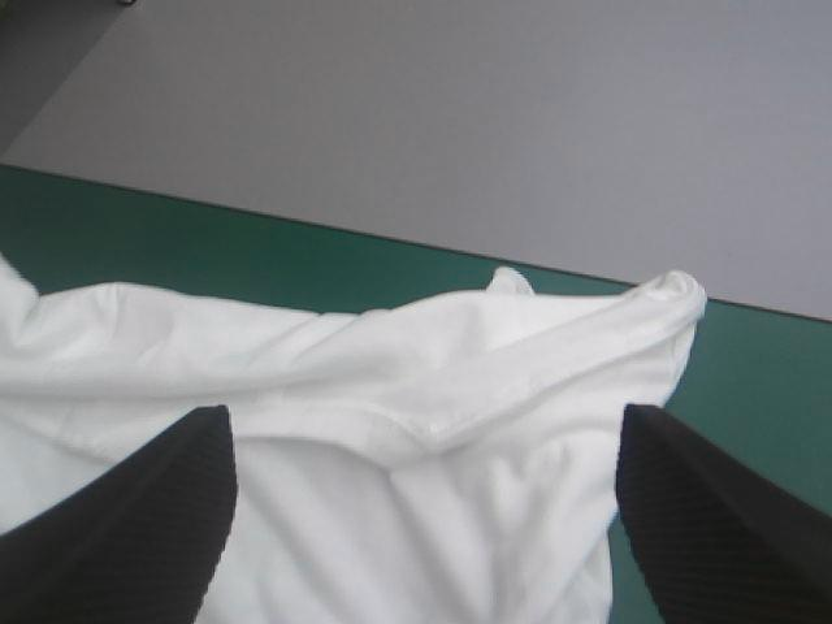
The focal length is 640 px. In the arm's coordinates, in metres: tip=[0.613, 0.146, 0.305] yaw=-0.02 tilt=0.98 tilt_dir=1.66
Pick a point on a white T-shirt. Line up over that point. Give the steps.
White T-shirt: at (425, 445)
Spot straight below the gripper: (482, 614)
Gap right in the picture ≈ -0.023 m
Gap up in the picture ≈ 0.072 m
Picture right, in the arm's axes = (cos(yaw), sin(yaw)) = (cos(-0.02), sin(-0.02)) = (1.000, -0.020)
Picture up, in the arm's axes = (-sin(yaw), cos(yaw)) = (0.020, 1.000)
Move = gap right × picture right + gap up × picture up = -0.023 × (1.000, -0.020) + 0.072 × (0.020, 1.000) = (-0.022, 0.072) m
Goal = tip + move = (0.613, 0.146) + (-0.022, 0.072) = (0.591, 0.218) m
Distance to move = √((-0.022)² + 0.072²) = 0.075 m
Lined up to begin with (within 0.02 m)? 0.075 ≥ 0.02, so no
